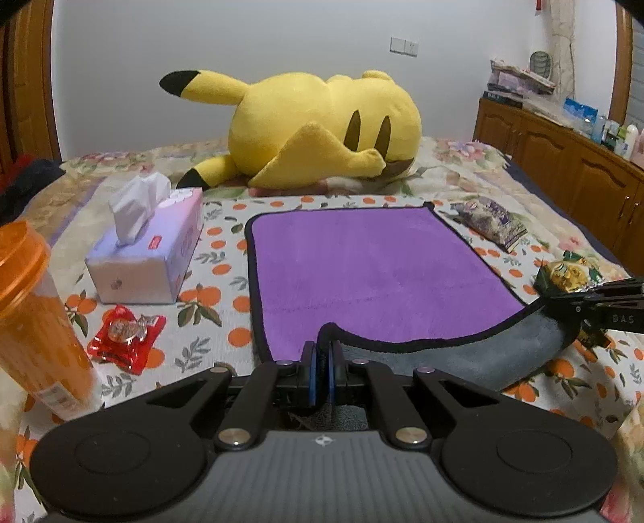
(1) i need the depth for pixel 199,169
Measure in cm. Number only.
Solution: 51.0
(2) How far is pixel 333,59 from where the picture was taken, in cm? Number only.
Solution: 125.8
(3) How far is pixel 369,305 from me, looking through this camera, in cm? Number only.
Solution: 27.7
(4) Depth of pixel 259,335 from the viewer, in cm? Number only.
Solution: 23.6
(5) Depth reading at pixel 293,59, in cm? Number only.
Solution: 122.1
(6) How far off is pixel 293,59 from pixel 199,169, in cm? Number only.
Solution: 115.5
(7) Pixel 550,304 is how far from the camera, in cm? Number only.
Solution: 22.2
